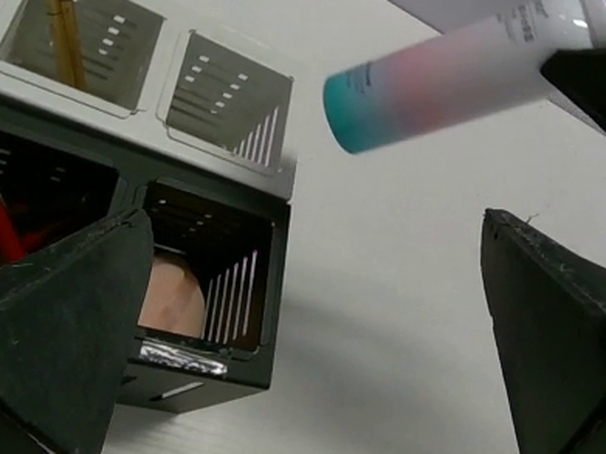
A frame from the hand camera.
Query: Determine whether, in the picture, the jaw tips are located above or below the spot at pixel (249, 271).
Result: In the picture, the jaw tips are above the spot at pixel (249, 271).
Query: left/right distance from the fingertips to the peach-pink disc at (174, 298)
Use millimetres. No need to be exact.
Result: For the peach-pink disc at (174, 298): 92 mm to the left.
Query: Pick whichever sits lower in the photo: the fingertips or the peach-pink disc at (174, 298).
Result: The peach-pink disc at (174, 298) is lower in the photo.
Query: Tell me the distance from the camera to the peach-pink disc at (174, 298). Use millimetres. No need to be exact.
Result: Depth: 365 mm.
